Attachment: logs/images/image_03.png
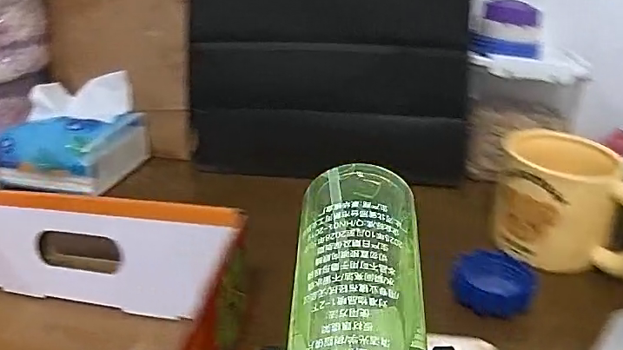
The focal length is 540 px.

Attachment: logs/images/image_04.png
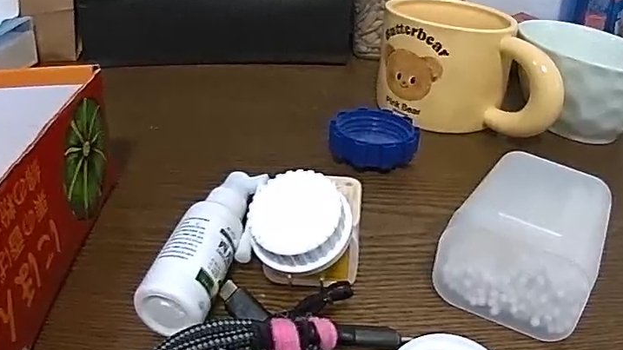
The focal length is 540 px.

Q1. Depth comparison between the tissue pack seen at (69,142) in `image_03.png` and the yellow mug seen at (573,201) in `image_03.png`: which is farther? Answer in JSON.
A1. {"value": "tissue pack"}

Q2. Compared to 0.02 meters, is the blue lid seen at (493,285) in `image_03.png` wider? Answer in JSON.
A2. {"value": true}

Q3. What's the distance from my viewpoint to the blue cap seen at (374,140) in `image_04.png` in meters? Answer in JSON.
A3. {"value_m": 0.311}

